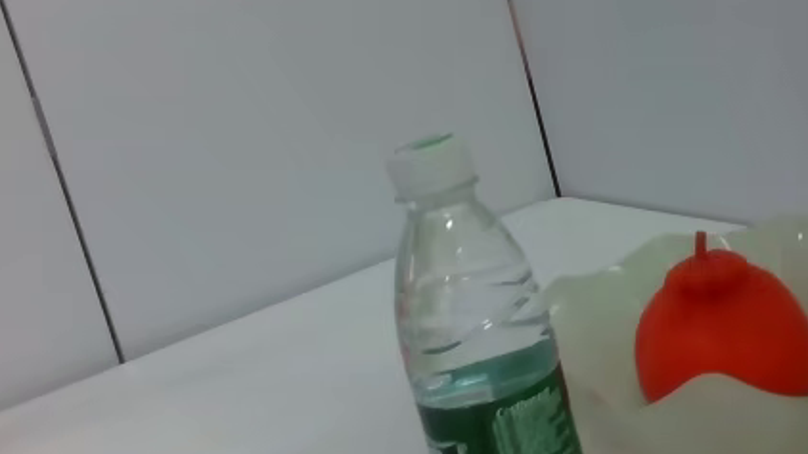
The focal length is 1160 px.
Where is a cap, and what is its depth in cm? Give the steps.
Pixel: (426, 167)
Opposite edges: (392, 179), (468, 153)
Apparent span = √((468 − 392)² + (179 − 153)²) = 80 px
Actual span ≈ 3.0 cm
Depth = focal length × actual span ÷ apparent span = 1160 × 3.0 ÷ 80 = 43.5 cm
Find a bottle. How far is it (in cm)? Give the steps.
Pixel: (477, 341)
Opposite edges: (412, 386), (556, 347)
Apparent span = √((556 − 412)² + (386 − 347)²) = 149 px
Actual span ≈ 5.6 cm
Depth = focal length × actual span ÷ apparent span = 1160 × 5.6 ÷ 149 = 43.6 cm
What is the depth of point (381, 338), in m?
0.79
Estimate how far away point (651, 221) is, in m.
0.91
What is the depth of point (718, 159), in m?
0.84
